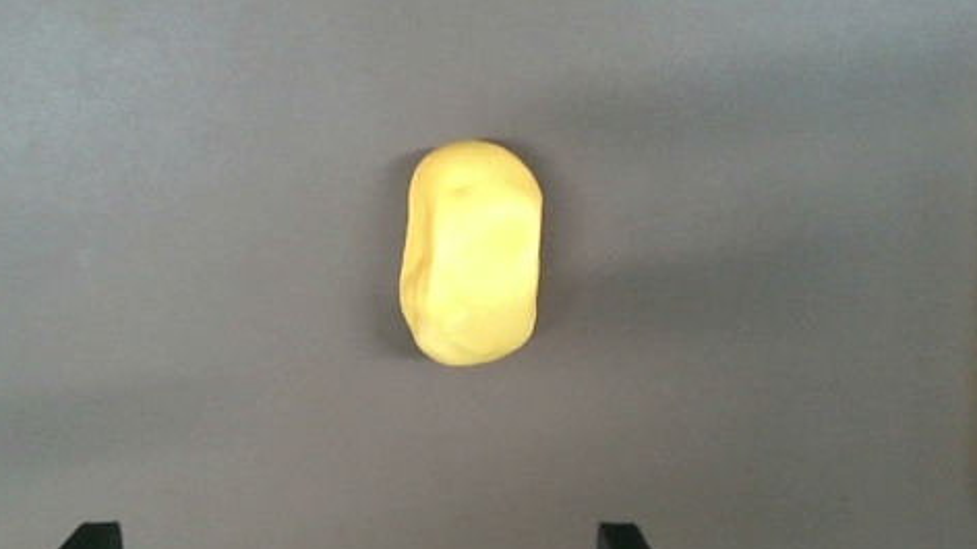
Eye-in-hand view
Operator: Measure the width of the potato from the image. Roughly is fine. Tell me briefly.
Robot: Around 5 centimeters, I'd say.
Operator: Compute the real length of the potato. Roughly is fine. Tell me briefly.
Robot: 9 centimeters end to end.
